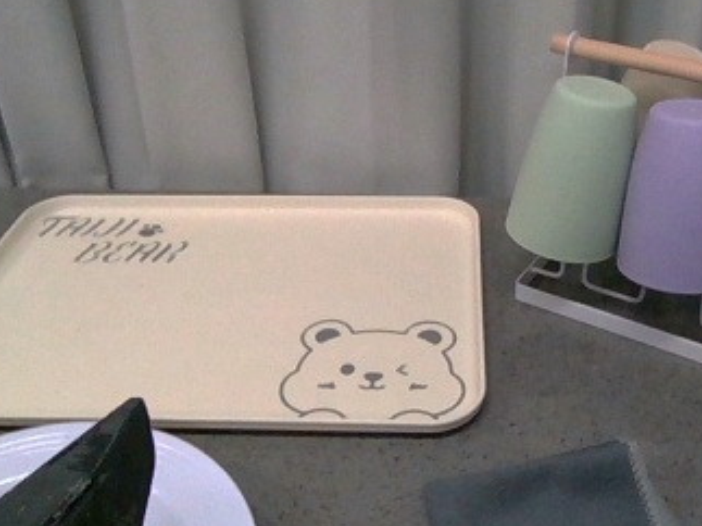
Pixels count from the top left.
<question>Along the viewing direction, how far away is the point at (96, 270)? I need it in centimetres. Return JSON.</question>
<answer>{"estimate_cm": 70.4}</answer>
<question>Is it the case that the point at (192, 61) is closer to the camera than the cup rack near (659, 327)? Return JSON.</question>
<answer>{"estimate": false}</answer>
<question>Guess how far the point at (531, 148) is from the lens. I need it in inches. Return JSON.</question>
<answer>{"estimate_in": 22.5}</answer>
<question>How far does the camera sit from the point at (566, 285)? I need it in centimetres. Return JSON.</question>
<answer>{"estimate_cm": 64.0}</answer>
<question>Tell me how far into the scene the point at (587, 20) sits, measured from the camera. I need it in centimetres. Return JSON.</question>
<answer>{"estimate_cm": 67.9}</answer>
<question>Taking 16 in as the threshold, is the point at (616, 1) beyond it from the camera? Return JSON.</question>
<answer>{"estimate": true}</answer>
